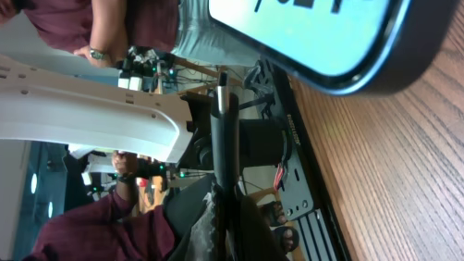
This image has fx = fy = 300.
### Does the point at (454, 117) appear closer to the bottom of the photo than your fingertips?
no

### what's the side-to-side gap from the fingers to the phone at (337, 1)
right 1.2 centimetres

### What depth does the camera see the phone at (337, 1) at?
3.6 centimetres

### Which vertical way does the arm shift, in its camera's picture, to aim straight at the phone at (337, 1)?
up

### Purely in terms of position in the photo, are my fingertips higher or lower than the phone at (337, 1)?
lower

